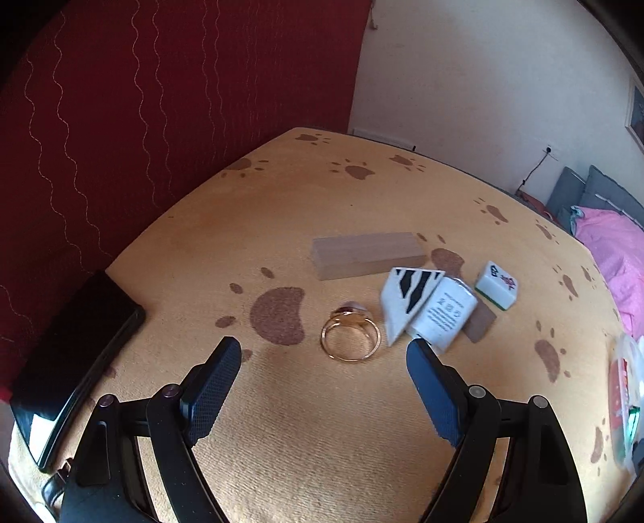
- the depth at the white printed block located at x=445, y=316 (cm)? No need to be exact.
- 14 cm
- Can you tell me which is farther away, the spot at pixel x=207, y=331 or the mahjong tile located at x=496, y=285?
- the mahjong tile located at x=496, y=285
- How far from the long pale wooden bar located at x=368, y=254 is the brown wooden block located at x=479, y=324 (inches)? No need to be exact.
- 4 in
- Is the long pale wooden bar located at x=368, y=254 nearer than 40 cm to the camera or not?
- yes
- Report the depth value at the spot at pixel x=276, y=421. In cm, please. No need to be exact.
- 11 cm
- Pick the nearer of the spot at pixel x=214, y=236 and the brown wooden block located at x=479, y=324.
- the brown wooden block located at x=479, y=324
